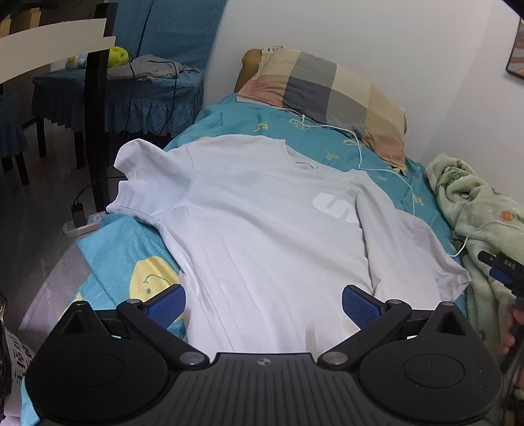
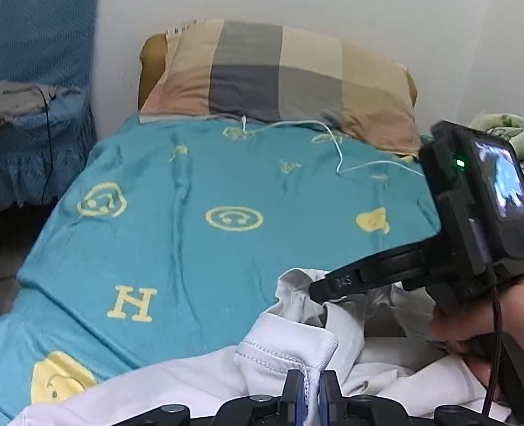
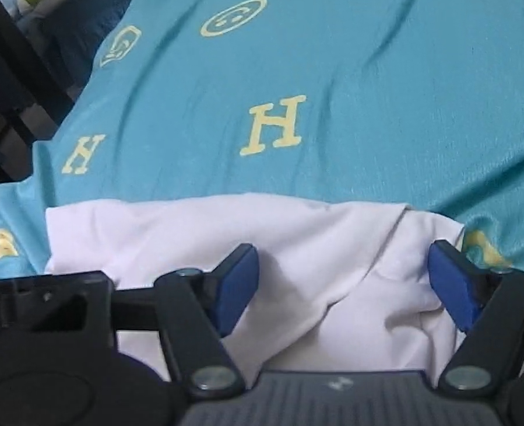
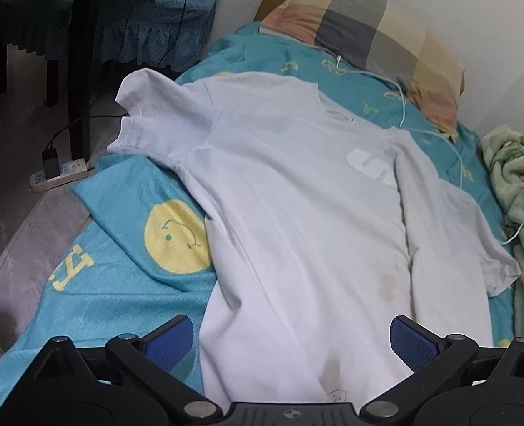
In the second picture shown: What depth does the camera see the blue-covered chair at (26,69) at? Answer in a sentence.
Relative to the camera, the blue-covered chair at (26,69) sits at a depth of 41.5in.
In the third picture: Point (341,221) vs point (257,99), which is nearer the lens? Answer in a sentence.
Out of point (341,221) and point (257,99), closest to the camera is point (341,221).
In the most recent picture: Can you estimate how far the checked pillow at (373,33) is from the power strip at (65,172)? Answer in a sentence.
The direct distance between the power strip at (65,172) and the checked pillow at (373,33) works out to 38.7in.
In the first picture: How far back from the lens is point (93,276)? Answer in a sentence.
Point (93,276) is at a depth of 8.6in.
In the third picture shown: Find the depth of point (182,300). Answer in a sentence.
Looking through the camera, point (182,300) is about 3.4in away.
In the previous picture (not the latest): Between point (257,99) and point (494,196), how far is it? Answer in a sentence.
The direct distance between point (494,196) and point (257,99) works out to 7.3in.
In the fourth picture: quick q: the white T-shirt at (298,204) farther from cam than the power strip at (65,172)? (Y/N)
N
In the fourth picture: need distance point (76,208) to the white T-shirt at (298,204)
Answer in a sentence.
The vector from point (76,208) to the white T-shirt at (298,204) has a length of 24.8in.
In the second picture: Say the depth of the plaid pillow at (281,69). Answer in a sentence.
By my estimate, the plaid pillow at (281,69) is 39.5in from the camera.
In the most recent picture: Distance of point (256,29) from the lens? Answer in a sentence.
The distance from the camera to point (256,29) is 30.8in.
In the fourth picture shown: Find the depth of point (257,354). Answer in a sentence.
In camera coordinates, point (257,354) has a depth of 8.1in.
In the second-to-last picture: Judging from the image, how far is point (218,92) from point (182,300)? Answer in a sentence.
Point (182,300) lies at a distance from point (218,92) of about 10.7in.
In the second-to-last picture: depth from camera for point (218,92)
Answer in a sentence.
The range from the camera to point (218,92) is 13.1in.
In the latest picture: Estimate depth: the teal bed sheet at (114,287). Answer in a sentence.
Seen from the camera, the teal bed sheet at (114,287) lies at a depth of 8.8in.
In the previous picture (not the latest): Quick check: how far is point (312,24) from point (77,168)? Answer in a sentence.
A string stretched from point (312,24) to point (77,168) would measure 9.5in.
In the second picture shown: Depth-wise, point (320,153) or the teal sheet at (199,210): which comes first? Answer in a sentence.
Of point (320,153) and the teal sheet at (199,210), the lower depth value goes to the teal sheet at (199,210).
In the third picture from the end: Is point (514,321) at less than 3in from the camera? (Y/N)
N
